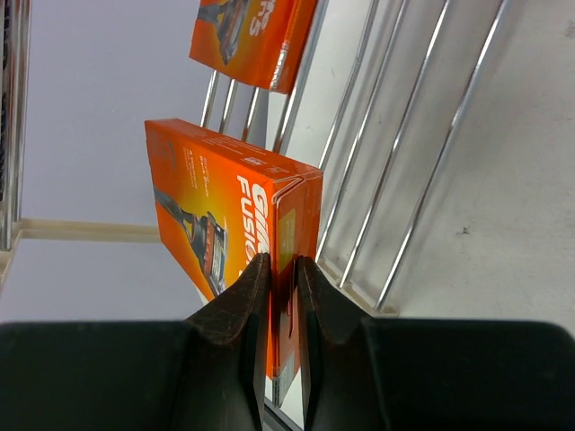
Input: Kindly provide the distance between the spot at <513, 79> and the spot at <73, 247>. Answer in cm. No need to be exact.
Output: 60 centimetres
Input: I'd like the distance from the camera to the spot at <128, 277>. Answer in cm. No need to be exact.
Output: 58 centimetres
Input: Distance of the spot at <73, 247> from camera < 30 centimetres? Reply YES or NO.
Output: NO
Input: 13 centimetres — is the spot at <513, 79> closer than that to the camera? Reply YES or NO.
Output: NO
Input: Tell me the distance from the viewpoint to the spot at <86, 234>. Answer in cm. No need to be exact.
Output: 36 centimetres
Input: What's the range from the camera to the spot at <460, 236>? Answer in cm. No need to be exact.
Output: 32 centimetres
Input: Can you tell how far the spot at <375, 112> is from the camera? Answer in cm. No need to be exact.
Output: 42 centimetres
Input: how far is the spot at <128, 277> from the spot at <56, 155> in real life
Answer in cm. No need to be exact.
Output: 22 centimetres
